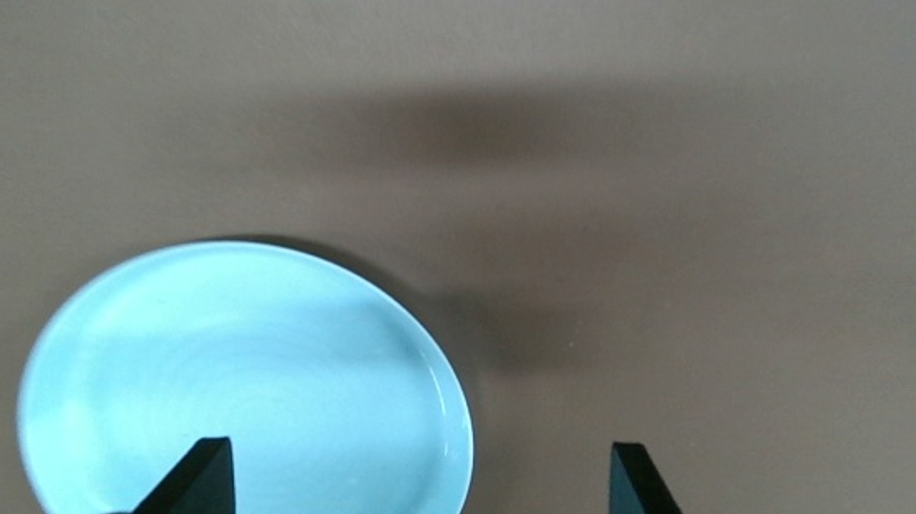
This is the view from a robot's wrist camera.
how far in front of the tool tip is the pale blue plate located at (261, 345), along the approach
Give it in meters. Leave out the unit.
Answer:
0.105
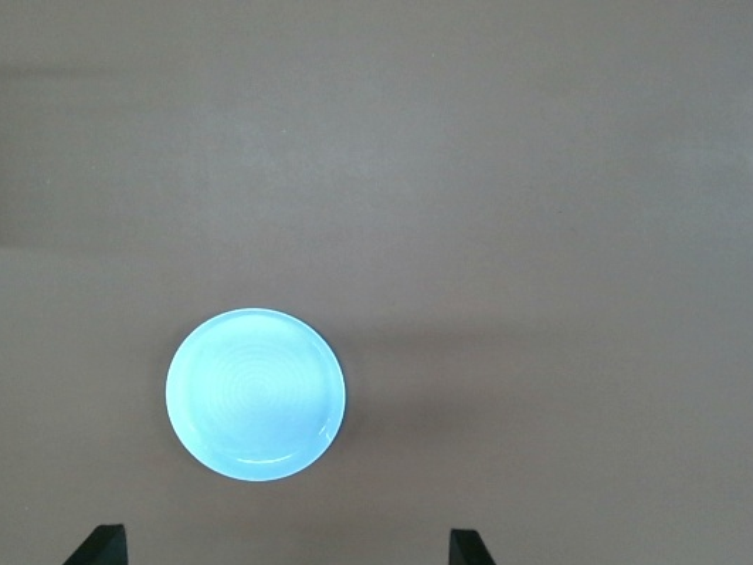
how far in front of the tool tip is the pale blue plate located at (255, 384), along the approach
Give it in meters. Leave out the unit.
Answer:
0.416
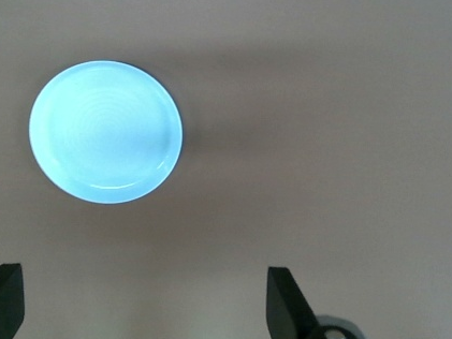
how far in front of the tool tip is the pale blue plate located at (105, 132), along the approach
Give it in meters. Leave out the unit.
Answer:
0.363
